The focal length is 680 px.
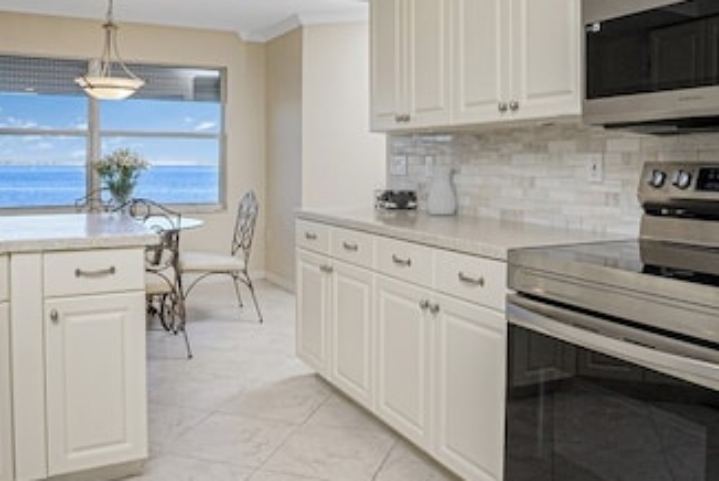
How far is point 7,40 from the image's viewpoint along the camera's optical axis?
5.68 m

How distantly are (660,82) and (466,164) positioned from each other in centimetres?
153

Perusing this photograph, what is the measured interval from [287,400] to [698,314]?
238 cm

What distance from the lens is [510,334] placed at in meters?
2.09

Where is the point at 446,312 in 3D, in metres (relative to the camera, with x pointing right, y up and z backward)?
(0.31, -0.25, -2.49)

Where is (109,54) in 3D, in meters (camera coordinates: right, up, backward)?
(-2.24, 1.68, -6.01)

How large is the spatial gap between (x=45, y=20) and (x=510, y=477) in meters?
5.49

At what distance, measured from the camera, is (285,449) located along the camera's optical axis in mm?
2958

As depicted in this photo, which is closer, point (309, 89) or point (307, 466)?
point (307, 466)

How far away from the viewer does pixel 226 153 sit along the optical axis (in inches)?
261

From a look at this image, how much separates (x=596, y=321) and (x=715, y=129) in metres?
0.80

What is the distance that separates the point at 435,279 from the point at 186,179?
14.9ft

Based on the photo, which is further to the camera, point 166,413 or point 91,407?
point 166,413

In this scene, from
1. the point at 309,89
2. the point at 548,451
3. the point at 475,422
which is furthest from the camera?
the point at 309,89

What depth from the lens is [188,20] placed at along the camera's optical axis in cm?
596

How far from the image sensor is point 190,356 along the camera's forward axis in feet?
13.9

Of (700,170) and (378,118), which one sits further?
(378,118)

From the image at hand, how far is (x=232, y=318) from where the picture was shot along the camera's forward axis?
5235 millimetres

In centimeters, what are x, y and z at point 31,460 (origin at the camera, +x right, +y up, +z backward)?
(-112, -74, -248)

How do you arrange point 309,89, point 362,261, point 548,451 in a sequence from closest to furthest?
1. point 548,451
2. point 362,261
3. point 309,89

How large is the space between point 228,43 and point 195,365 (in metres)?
3.56

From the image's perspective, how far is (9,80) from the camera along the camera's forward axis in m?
5.83

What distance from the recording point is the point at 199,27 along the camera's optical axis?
6226mm
